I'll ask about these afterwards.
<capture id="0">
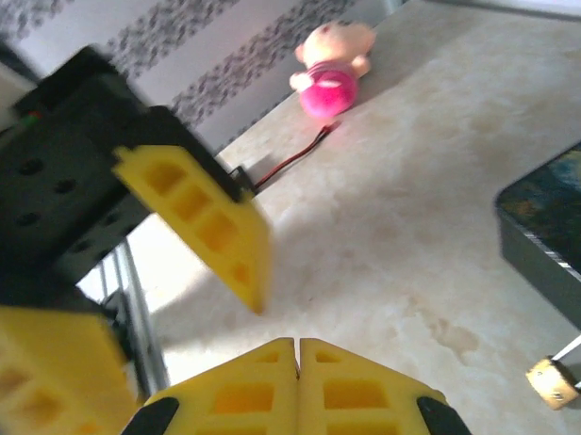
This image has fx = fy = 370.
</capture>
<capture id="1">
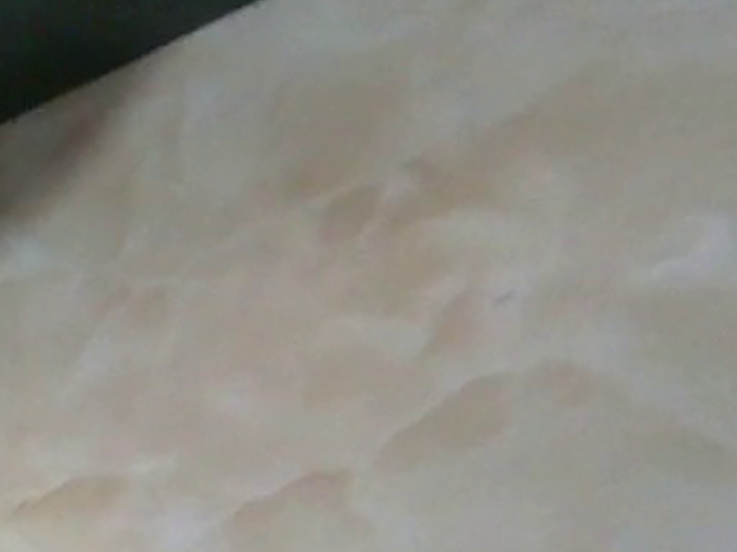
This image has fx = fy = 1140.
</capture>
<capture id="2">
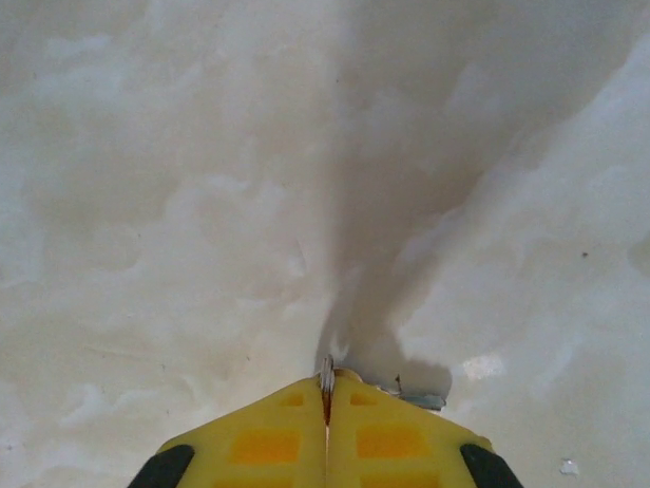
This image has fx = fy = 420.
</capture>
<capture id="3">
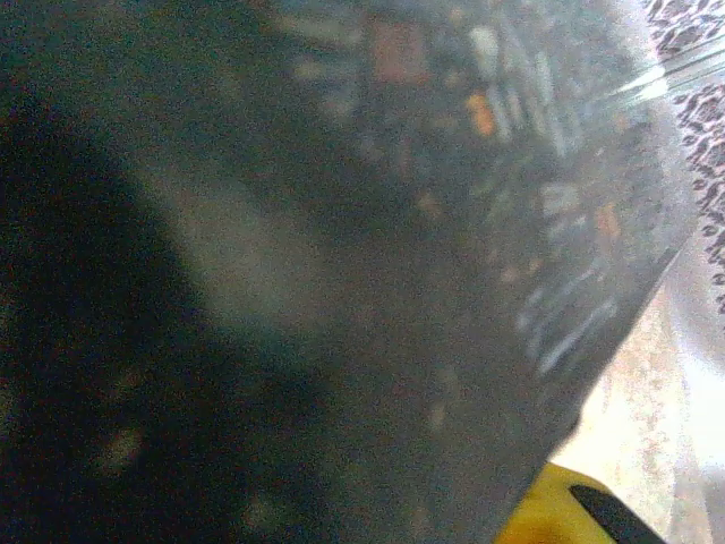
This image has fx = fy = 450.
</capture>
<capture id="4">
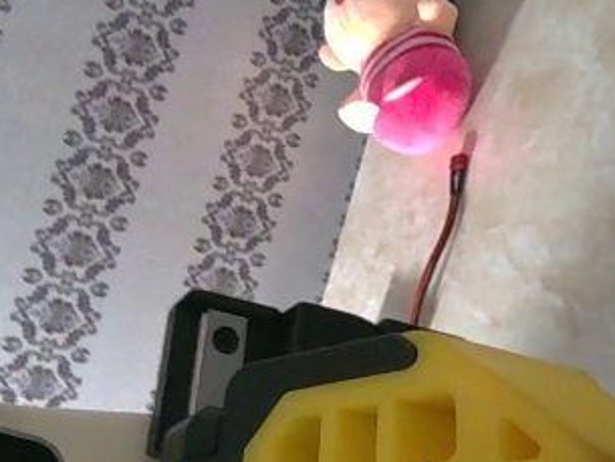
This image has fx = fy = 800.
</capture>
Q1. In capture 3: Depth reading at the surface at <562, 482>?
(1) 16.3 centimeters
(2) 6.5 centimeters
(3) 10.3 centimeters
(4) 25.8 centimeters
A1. 2

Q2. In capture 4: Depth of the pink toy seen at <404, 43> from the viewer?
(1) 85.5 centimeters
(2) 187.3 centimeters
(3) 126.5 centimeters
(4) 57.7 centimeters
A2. 4

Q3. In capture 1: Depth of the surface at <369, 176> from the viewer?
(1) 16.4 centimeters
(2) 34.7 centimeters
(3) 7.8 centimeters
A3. 1

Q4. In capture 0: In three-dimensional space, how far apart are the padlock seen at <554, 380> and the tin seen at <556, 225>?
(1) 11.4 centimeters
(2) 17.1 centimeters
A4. 1

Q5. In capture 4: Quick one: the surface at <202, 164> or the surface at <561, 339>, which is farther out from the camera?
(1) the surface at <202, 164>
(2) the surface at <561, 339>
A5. 1

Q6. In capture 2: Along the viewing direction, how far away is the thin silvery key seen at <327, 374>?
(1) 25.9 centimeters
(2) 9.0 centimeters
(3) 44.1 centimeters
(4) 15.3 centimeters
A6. 2

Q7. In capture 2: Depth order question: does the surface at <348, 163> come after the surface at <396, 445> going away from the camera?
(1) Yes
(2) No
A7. 1

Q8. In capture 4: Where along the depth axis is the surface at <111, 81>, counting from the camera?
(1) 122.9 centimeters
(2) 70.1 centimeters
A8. 2

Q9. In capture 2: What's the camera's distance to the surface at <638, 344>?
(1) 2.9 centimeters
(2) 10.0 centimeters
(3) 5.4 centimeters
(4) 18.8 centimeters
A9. 2

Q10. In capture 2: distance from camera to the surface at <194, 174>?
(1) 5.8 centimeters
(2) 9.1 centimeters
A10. 2

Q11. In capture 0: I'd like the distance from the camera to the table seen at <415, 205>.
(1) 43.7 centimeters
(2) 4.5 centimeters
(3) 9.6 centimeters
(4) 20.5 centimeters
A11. 1

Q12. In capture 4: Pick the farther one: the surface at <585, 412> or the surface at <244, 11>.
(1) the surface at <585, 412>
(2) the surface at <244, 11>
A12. 2

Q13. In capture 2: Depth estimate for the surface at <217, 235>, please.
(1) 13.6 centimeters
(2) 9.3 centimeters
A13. 2

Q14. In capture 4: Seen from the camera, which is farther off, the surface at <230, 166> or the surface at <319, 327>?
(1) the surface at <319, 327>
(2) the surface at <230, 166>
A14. 2

